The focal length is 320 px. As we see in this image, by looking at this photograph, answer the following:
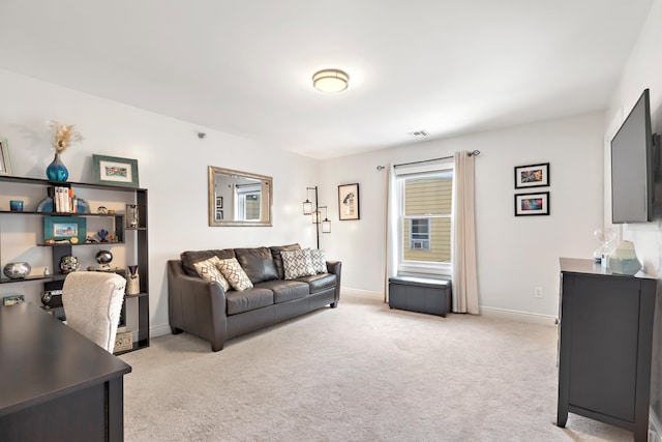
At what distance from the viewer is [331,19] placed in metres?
2.00

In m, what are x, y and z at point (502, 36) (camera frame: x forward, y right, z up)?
(2.19, 1.17, 1.26)

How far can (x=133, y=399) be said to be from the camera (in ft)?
7.40

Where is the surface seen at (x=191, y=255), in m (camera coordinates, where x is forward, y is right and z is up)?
(3.73, -1.63, -0.40)

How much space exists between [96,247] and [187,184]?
3.90 ft

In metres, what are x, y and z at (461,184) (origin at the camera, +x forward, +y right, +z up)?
(4.48, 1.84, 0.51)

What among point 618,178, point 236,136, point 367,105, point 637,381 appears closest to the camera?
point 637,381

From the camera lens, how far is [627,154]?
202 cm

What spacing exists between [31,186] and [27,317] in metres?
1.73

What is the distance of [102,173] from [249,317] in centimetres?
205

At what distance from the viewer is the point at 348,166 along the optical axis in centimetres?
575

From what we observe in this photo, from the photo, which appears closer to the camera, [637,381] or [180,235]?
[637,381]

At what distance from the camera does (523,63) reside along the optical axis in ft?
8.39

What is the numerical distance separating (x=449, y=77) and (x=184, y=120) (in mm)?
3023

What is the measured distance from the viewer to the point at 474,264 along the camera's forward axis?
14.3ft

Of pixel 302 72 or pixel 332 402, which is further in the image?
pixel 302 72

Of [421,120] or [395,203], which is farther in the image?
[395,203]

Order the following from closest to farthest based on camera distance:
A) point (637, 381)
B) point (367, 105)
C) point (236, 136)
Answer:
point (637, 381)
point (367, 105)
point (236, 136)

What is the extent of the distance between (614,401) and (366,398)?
57.4 inches

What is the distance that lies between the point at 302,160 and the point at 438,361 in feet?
13.1

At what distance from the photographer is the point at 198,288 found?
3.25m

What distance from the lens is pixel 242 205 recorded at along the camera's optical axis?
4.65 metres

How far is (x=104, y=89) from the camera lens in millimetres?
2992
